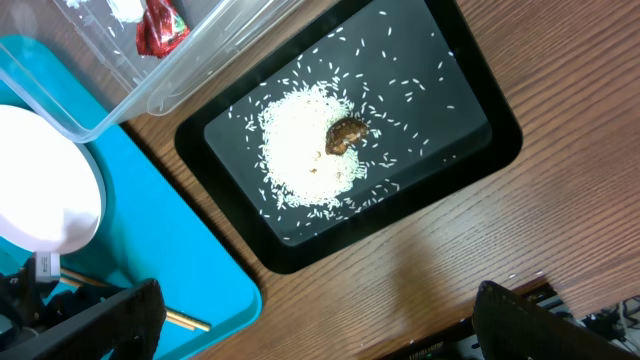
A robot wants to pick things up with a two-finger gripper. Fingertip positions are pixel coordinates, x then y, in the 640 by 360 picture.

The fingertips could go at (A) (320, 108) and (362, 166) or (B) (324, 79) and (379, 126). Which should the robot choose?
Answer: A

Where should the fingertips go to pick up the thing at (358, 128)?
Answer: [[320, 126], [357, 155]]

